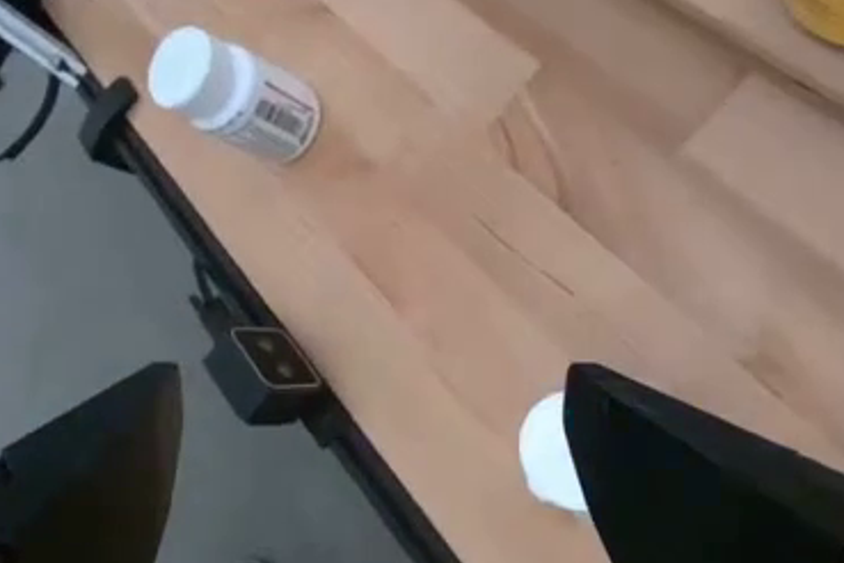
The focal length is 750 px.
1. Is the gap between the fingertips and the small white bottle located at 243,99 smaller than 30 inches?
Yes
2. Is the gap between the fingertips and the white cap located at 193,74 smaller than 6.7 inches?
No
